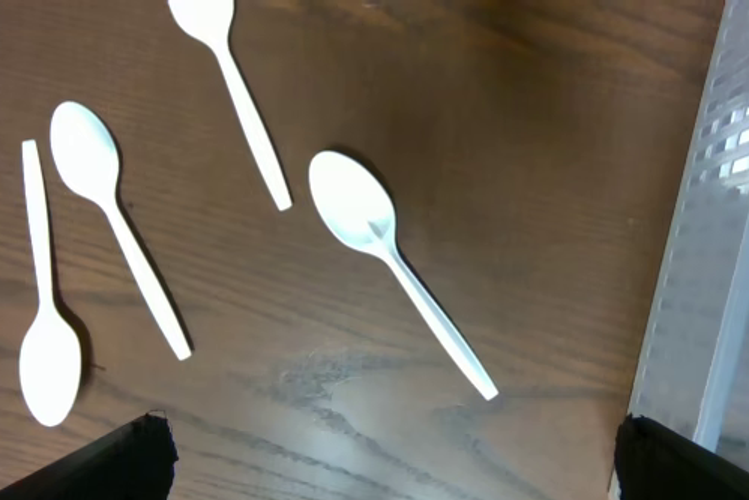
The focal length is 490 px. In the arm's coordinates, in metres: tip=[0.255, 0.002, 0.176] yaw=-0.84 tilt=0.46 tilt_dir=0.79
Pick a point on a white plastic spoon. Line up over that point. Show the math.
White plastic spoon: at (50, 353)
Where the gripper would land: (397, 329)
Offset right in the image ≈ -0.203 m
Offset up in the image ≈ -0.017 m
Image right, in the arm's axes = (cos(yaw), sin(yaw)) = (cos(-0.84), sin(-0.84)) = (0.667, -0.745)
Image up, in the arm's axes = (-sin(yaw), cos(yaw)) = (0.745, 0.667)
Move = offset right · image right + offset up · image up = -0.203 · (0.667, -0.745) + (-0.017) · (0.745, 0.667) = (-0.148, 0.140) m
Goal = tip + move = (0.255, 0.002) + (-0.148, 0.140) = (0.107, 0.142) m
Length of the move = √((-0.148)² + 0.140²) = 0.204 m
Lined up already (within 0.02 m)? 0.204 ≥ 0.02, so no
